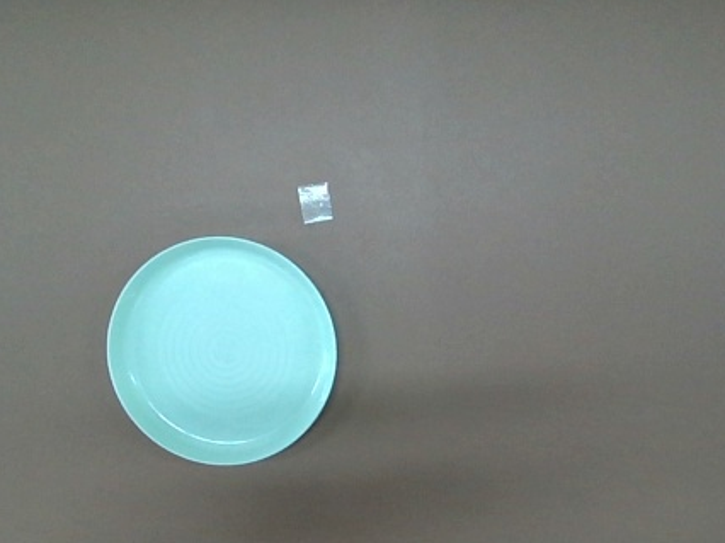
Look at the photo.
<question>In this photo, would you say the small pale scrap is down or up from the plate at (223, 351)?</question>
<answer>up</answer>
<question>Left or right: in which direction does the plate at (223, 351) need to move to be horizontally centred, with the camera kept still?</question>
<answer>right</answer>
<question>Hey, can you tell me if the plate at (223, 351) is narrower than 10 in? Return a boolean.</question>
<answer>true</answer>
